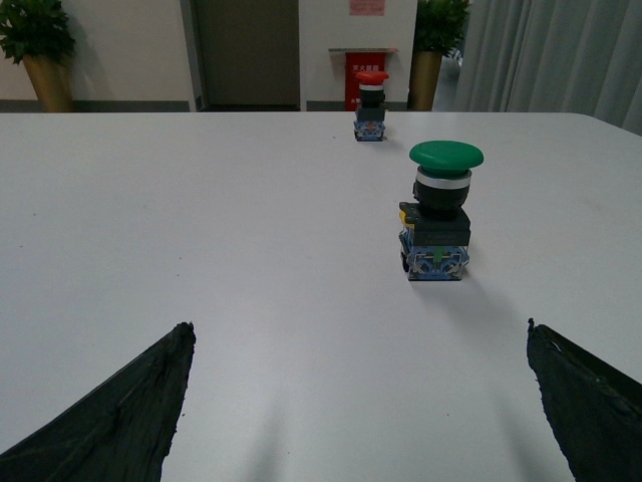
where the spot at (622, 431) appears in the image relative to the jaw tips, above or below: below
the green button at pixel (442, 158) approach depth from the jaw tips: 4.8 inches
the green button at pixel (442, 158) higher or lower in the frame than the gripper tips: higher
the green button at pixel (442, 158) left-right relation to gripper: right
